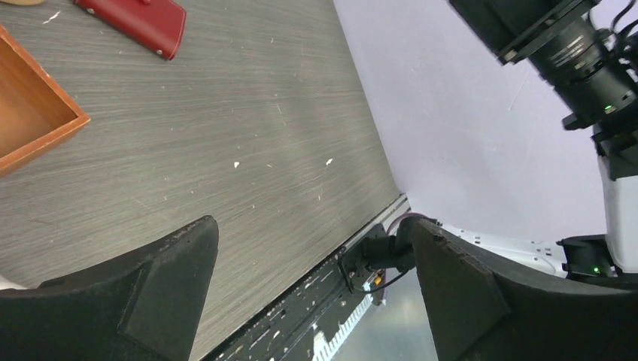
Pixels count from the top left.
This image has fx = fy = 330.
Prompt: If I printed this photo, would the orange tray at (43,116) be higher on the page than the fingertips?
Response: Yes.

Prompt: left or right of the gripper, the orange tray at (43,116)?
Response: Left.

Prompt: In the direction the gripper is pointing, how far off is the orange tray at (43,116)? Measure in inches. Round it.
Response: 5 in.

